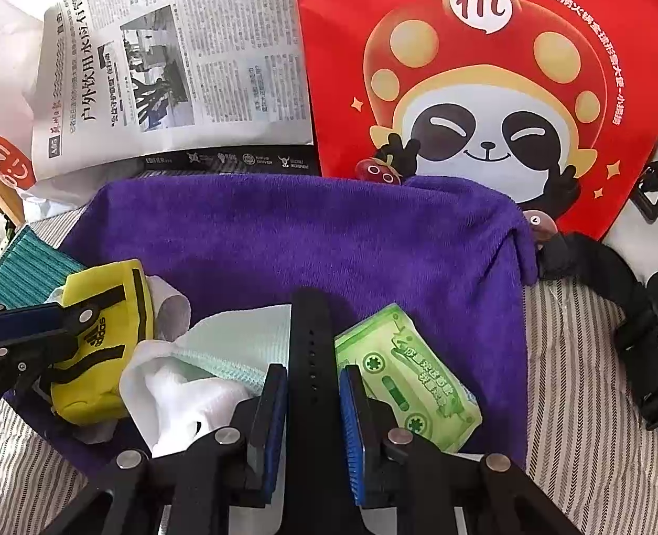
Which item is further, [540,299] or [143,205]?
[143,205]

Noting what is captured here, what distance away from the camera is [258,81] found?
19.0 centimetres

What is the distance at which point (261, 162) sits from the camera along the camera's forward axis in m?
0.26

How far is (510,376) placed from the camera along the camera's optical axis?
12.3 centimetres

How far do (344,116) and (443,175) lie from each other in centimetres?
7.3

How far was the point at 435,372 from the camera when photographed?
13.2 cm

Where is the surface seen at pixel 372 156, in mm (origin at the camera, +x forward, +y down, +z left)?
(206, -75, -29)

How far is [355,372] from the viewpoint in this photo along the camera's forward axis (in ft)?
0.37

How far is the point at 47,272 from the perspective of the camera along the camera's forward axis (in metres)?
0.17

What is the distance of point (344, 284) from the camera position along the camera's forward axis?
0.632 ft

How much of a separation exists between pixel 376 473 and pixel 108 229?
280 millimetres

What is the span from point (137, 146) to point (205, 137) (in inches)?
2.80

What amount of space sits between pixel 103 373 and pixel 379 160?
0.21 meters

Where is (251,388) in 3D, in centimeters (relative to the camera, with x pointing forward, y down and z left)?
(11.3, 4.6, 2.9)

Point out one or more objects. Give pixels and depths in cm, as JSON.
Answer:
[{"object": "long black watch strap", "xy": [313, 355], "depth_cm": 12.9}]

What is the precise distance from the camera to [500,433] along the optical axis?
0.11 m

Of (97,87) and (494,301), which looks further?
(97,87)

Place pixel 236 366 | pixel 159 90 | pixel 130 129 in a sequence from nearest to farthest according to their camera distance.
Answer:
pixel 236 366 → pixel 159 90 → pixel 130 129
